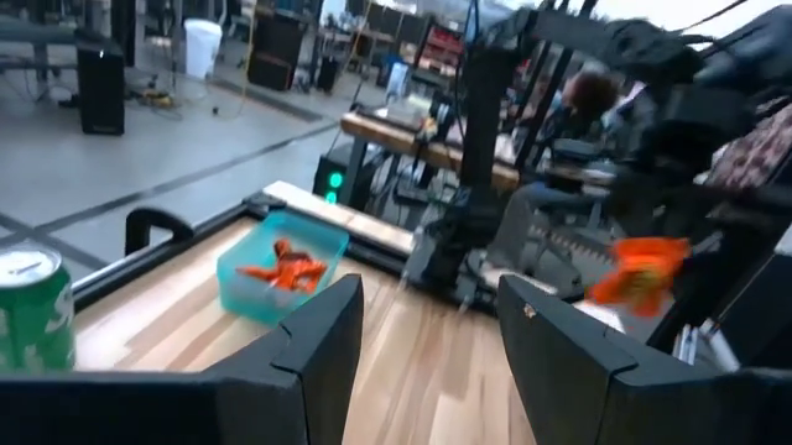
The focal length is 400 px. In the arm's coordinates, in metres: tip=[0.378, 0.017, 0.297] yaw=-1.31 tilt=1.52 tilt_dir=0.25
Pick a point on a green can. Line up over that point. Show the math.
Green can: pixel (37, 302)
Going straight down, the gripper lands: below the picture
Gap right in the picture ≈ -0.250 m
Gap up in the picture ≈ 0.168 m
Picture right, in the arm's axes = (cos(yaw), sin(yaw)) = (cos(-1.31), sin(-1.31)) = (0.258, -0.966)
Picture up, in the arm's axes = (-sin(yaw), cos(yaw)) = (0.966, 0.258)
Move = gap right * picture right + gap up * picture up = -0.250 * (0.258, -0.966) + 0.168 * (0.966, 0.258) = (0.098, 0.285) m
Goal = tip + move = (0.378, 0.017) + (0.098, 0.285) = (0.476, 0.302) m
Length of the move = sqrt(0.098^2 + 0.285^2) = 0.301 m
Lined up before the move (within 0.02 m)? 0.301 >= 0.02, so no
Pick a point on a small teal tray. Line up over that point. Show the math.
Small teal tray: pixel (251, 298)
Going straight down, the gripper lands: below the picture
Gap right in the picture ≈ -0.125 m
Gap up in the picture ≈ 0.324 m
Picture right, in the arm's axes = (cos(yaw), sin(yaw)) = (cos(-1.31), sin(-1.31)) = (0.258, -0.966)
Picture up, in the arm's axes = (-sin(yaw), cos(yaw)) = (0.966, 0.258)
Move = gap right * picture right + gap up * picture up = -0.125 * (0.258, -0.966) + 0.324 * (0.966, 0.258) = (0.281, 0.204) m
Goal = tip + move = (0.378, 0.017) + (0.281, 0.204) = (0.659, 0.221) m
Length of the move = sqrt(0.281^2 + 0.204^2) = 0.347 m
Lined up before the move (within 0.02 m)? 0.347 >= 0.02, so no
